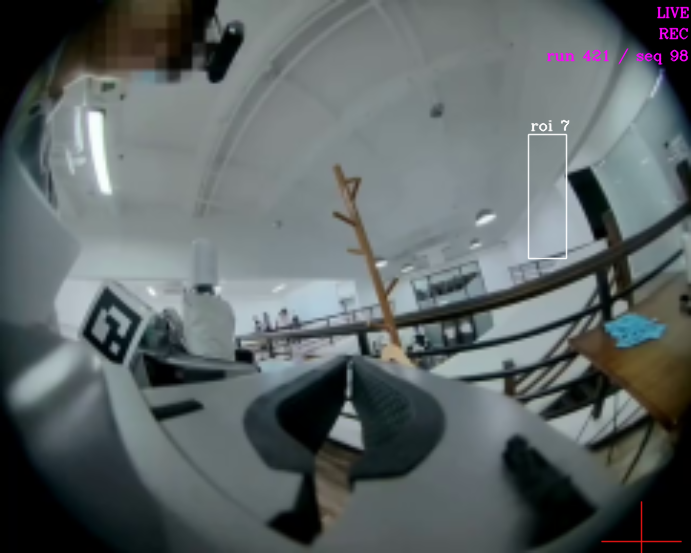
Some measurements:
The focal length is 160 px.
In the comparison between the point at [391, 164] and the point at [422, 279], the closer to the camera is the point at [391, 164].
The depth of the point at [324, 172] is 2.90 metres.
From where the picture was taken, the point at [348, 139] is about 2.30 metres away.
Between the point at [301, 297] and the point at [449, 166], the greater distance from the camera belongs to the point at [301, 297].
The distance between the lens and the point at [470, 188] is 3.79 metres.
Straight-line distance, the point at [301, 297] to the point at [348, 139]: 5.44 metres.
